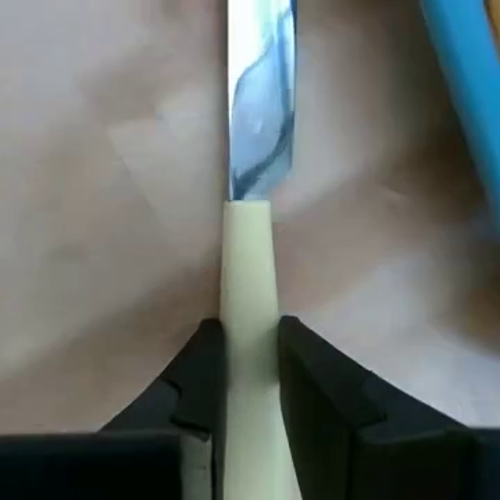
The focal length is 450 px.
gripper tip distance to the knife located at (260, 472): 4cm.
